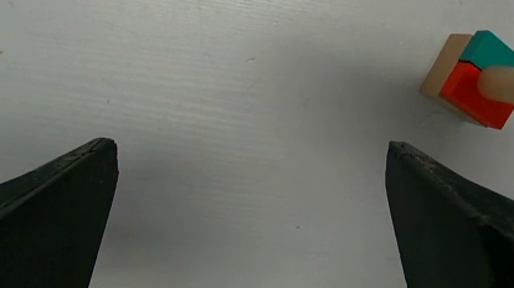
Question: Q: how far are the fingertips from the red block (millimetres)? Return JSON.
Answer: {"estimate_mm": 227}

